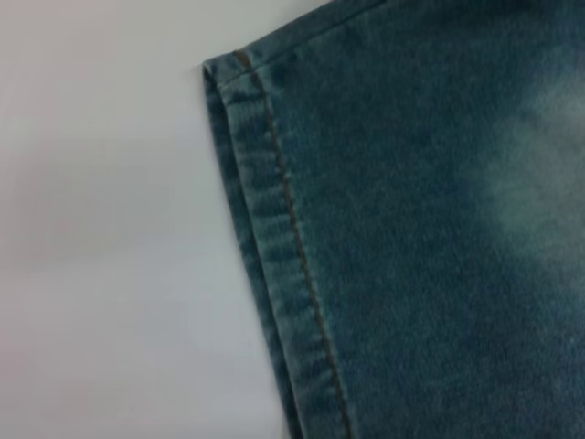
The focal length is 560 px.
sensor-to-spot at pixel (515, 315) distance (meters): 0.210
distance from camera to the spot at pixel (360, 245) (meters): 0.220
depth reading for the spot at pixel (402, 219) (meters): 0.218
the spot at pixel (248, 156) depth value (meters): 0.226
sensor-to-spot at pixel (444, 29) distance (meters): 0.220
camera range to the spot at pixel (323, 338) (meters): 0.218
